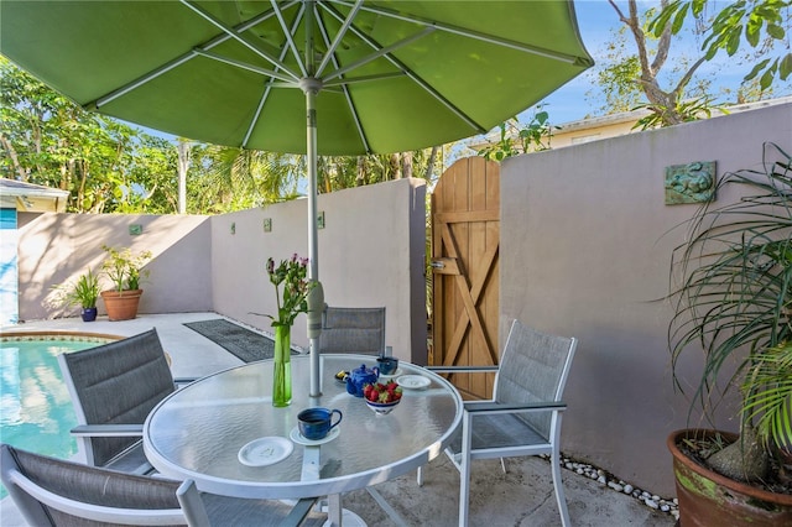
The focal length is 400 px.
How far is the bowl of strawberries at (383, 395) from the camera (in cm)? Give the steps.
Edge pixels: (363, 396), (402, 396)
True size: about 16.1 cm
Size in pixels = 402 - 363 = 39 px
Distance = focal length * true size / size in pixels = 400 * 16.1 / 39 = 165.1 cm
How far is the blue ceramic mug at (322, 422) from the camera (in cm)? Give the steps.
Edge pixels: (297, 418), (342, 418)
True size: about 15.9 cm
Size in pixels = 342 - 297 = 45 px
Distance = focal length * true size / size in pixels = 400 * 15.9 / 45 = 141.3 cm
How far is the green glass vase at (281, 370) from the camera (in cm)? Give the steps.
Edge pixels: (282, 324), (282, 407)
True size: about 35.3 cm
Size in pixels = 407 - 324 = 83 px
Distance = focal length * true size / size in pixels = 400 * 35.3 / 83 = 170.1 cm
